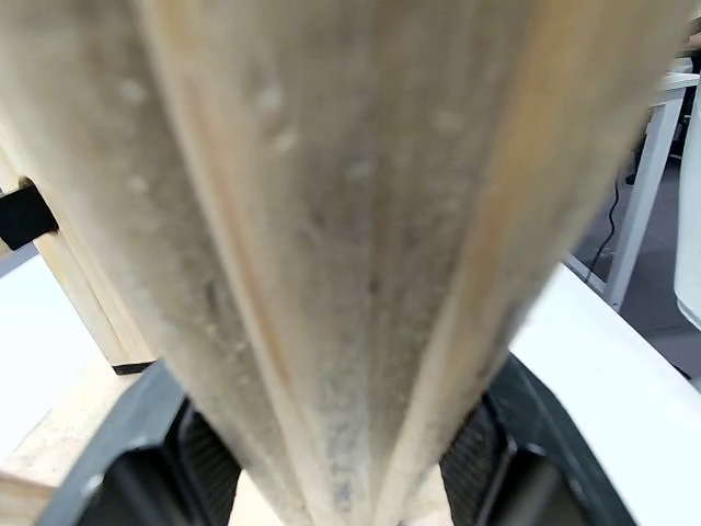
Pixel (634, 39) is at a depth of 62 millimeters.
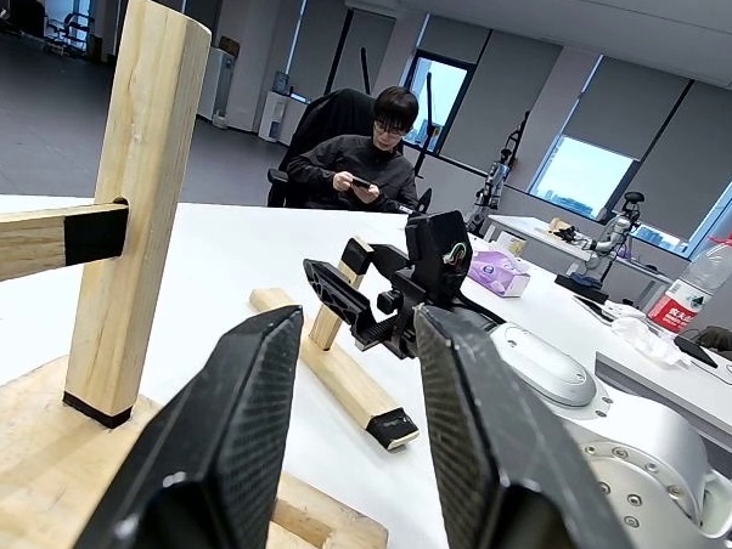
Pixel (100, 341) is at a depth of 199 millimeters.
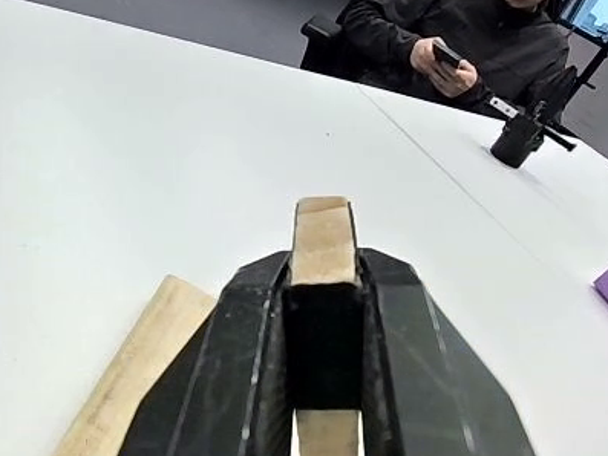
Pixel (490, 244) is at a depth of 405 millimeters.
